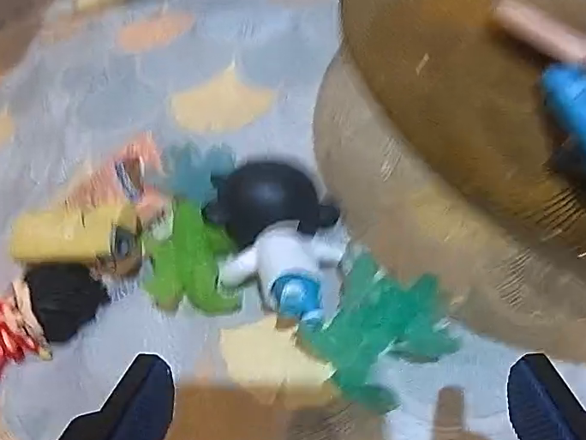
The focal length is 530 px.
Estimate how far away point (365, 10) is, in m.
0.196
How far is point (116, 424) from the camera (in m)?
0.082
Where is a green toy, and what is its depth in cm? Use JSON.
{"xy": [380, 316], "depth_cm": 16.6}
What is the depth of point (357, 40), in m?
0.181
